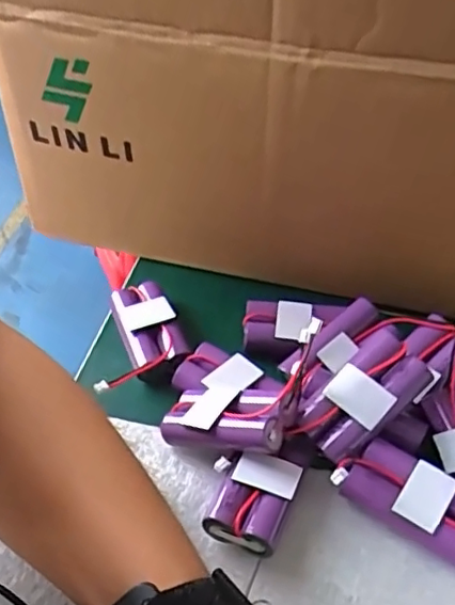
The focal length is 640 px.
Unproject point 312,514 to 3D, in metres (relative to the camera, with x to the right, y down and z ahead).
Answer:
(0.042, 0.106, 0.312)

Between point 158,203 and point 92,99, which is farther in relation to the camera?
point 158,203

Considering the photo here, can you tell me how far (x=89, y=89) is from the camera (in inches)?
14.32

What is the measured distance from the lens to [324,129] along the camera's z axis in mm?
349

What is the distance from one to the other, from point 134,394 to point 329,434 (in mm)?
120

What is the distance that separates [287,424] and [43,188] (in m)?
0.234

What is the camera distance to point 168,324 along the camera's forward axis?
0.390 metres

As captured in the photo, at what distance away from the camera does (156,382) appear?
38.0 centimetres

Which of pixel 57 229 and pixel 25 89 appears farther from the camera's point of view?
pixel 57 229

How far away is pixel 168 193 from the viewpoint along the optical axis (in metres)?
0.405

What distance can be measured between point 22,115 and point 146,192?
0.086 m

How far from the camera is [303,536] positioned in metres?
0.303

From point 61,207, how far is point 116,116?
3.55 inches

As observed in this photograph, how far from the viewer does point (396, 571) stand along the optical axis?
292mm

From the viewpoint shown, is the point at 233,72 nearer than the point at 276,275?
Yes

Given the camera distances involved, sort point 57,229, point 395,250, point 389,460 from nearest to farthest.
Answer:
point 389,460, point 395,250, point 57,229

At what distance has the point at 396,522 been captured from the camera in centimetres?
29.8

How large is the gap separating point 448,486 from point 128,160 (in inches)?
9.92

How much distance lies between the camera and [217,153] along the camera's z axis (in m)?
0.379

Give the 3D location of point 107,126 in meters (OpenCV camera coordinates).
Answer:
(-0.069, -0.098, 0.377)

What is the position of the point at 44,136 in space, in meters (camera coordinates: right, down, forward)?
(-0.112, -0.100, 0.401)

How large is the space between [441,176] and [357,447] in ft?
0.496

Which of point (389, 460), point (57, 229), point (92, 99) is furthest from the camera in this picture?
point (57, 229)
